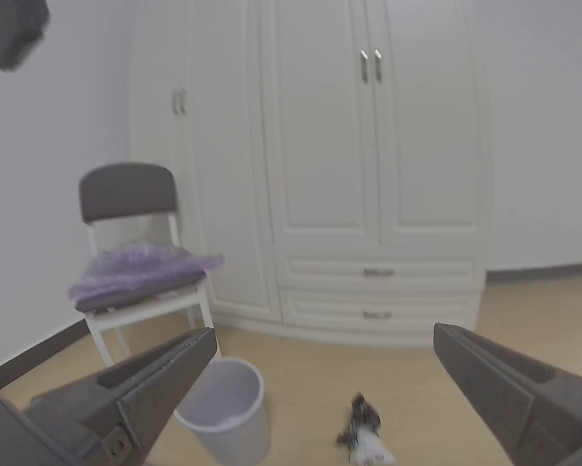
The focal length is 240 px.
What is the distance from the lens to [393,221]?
749 mm

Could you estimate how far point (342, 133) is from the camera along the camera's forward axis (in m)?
0.730

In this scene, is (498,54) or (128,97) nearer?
(498,54)

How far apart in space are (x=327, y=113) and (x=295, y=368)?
3.053 feet

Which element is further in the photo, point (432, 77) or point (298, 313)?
point (298, 313)

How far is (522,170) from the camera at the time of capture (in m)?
0.938

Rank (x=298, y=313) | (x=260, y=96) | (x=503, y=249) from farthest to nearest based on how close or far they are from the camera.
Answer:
(x=503, y=249)
(x=298, y=313)
(x=260, y=96)

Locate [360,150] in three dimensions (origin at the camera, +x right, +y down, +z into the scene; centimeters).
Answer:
(22.7, -27.0, 72.5)

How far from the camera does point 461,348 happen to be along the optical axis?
6.7 cm

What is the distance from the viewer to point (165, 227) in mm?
1098

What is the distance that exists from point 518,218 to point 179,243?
1.855 meters

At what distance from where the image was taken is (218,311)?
1.132 meters

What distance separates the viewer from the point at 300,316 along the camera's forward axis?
3.197ft

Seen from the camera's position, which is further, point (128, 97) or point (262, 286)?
point (128, 97)

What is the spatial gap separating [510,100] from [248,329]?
1871 millimetres

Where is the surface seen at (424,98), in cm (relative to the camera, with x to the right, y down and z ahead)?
(41.9, -42.7, 60.9)

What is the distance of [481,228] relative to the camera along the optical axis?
650 millimetres

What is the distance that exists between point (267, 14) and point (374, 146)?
2.153ft

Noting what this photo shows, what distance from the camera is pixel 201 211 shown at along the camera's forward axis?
3.278 ft

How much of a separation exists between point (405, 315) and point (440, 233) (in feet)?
1.129

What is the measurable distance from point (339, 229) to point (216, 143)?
0.587 metres

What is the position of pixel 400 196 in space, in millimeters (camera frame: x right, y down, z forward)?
(360, -116, 721)

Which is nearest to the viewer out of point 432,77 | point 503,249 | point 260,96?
point 432,77
